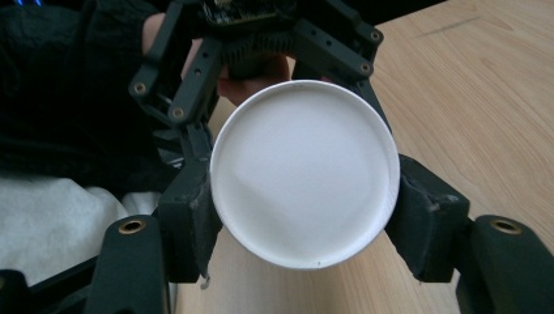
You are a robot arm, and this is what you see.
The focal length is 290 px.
10 cm wide hole, the small cup @ [305, 166] pass or not
1. Yes
2. No
1.

How far is the small cup @ [305, 166] from me, looking through this camera?
1. 8 cm
2. 6 cm
1.

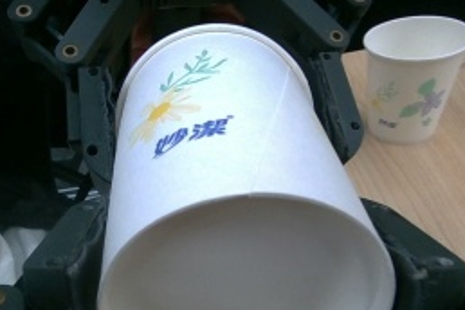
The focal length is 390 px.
How far is the cup @ [419, 45] from me, looking through this camera?
1. 8 cm
2. 16 cm
3. 30 cm
3.

